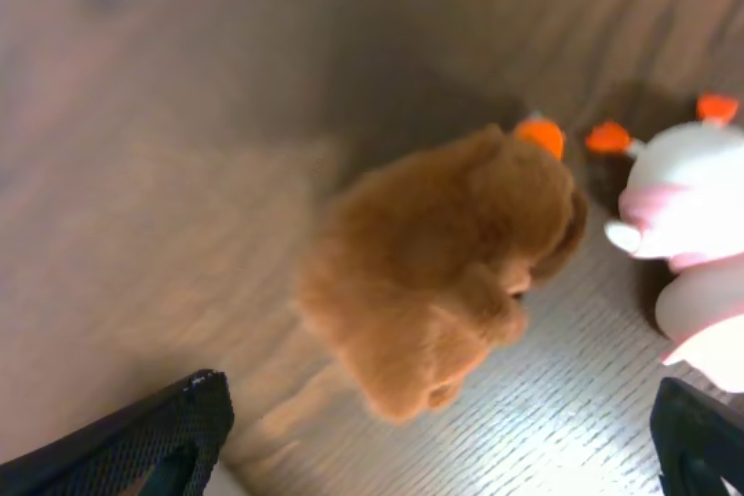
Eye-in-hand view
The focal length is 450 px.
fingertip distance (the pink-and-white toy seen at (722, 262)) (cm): 13.4
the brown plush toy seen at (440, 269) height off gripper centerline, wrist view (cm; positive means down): -0.3
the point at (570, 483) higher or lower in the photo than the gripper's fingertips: lower
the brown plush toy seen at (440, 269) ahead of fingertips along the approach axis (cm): 5.9
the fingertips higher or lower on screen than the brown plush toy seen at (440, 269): lower
